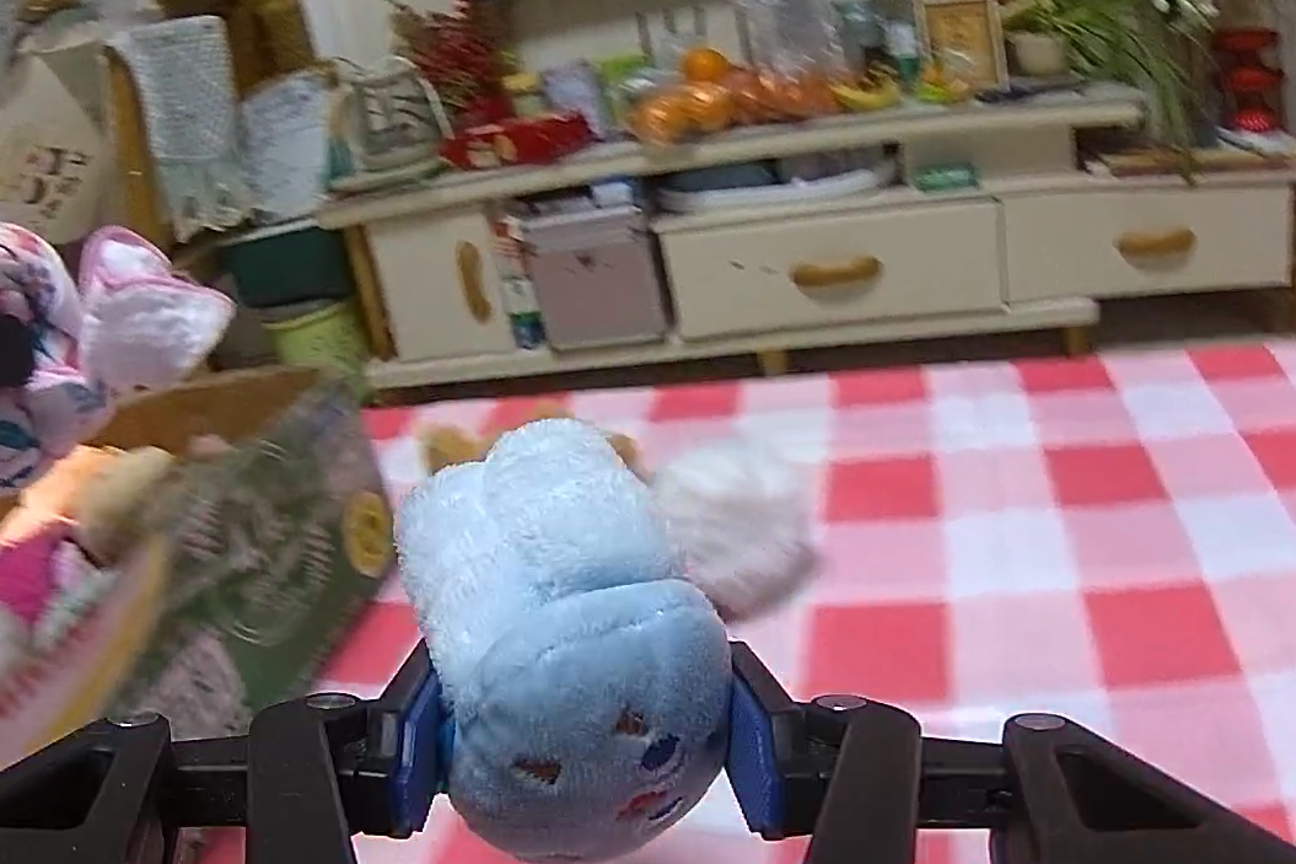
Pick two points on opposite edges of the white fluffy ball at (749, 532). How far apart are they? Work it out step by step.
Physical size ≈ 7.0 cm
Endpoints: (703, 443), (784, 599)
Apparent size = √((784 − 703)² + (599 − 443)²) = 176 px
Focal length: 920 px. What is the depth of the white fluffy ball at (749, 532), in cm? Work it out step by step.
Distance = focal length × physical size ÷ apparent size = 920 × 7.0 ÷ 176 = 36.6 cm
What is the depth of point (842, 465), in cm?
42.7
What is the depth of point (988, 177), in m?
1.255
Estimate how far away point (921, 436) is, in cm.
43.1
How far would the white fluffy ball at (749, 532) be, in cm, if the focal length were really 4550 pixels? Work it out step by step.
Distance = focal length × physical size ÷ apparent size = 4550 × 7.0 ÷ 176 = 181.0 cm
